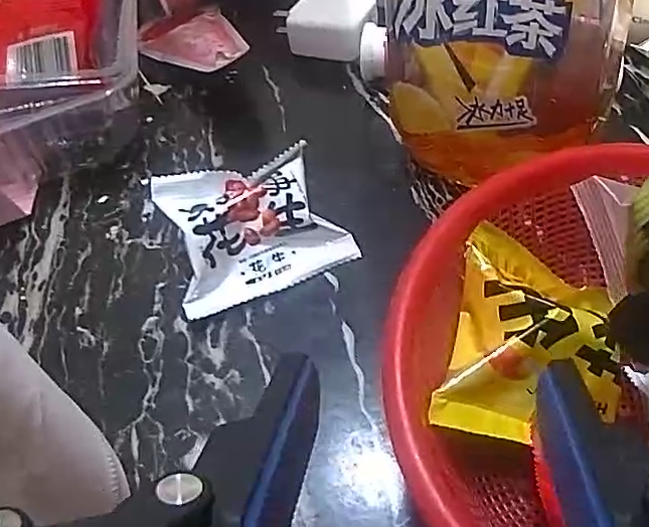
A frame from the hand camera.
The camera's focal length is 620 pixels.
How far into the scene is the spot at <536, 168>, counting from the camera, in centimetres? 20.6 cm
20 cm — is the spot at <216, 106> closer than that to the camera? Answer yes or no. no
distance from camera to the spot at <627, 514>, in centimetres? 7.2 cm
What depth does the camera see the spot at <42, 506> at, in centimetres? 16.6 cm
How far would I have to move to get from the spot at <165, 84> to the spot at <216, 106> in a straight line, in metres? 0.048 m
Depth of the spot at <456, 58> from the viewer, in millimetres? 228 mm
